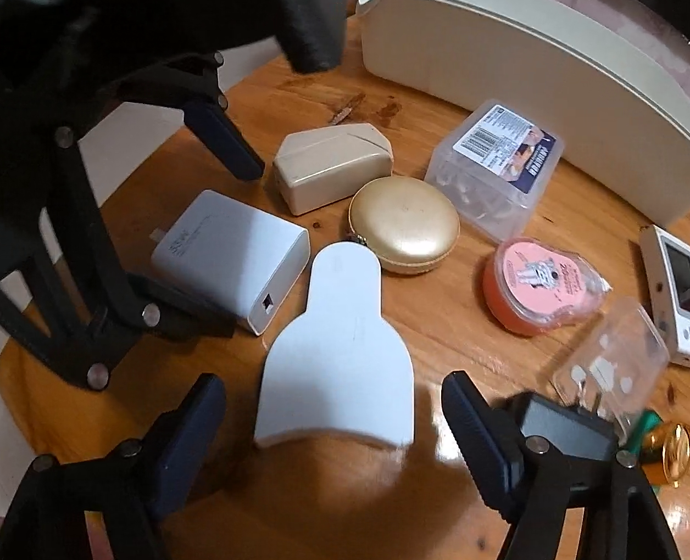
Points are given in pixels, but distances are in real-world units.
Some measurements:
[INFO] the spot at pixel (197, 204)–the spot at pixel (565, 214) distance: 207 millimeters
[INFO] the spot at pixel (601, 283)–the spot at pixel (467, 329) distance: 83 millimeters
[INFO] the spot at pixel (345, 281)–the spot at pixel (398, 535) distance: 105 millimeters
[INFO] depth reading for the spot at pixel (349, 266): 139 millimeters
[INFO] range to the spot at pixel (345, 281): 136 millimeters
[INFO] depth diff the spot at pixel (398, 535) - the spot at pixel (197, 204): -33 millimeters
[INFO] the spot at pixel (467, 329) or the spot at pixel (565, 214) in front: the spot at pixel (467, 329)
